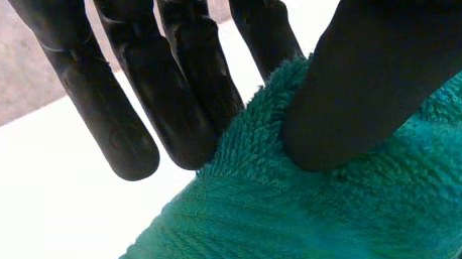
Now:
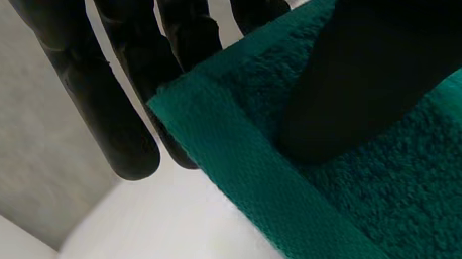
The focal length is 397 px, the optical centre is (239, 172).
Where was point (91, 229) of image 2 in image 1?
out of view
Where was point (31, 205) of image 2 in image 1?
out of view
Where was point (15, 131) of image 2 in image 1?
out of view
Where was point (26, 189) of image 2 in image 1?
out of view
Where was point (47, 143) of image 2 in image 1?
out of view
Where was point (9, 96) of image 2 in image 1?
out of view
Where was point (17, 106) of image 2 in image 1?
out of view
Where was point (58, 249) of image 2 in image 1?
out of view
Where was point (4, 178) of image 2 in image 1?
out of view
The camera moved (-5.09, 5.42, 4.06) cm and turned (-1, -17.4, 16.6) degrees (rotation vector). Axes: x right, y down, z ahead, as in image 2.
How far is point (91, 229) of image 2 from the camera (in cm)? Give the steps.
Same point in image 1: out of view, so can't triangulate
Depth by eye: about 62.0 cm
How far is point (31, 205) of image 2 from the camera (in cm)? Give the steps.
Same point in image 1: out of view, so can't triangulate
Depth by eye: about 64.9 cm
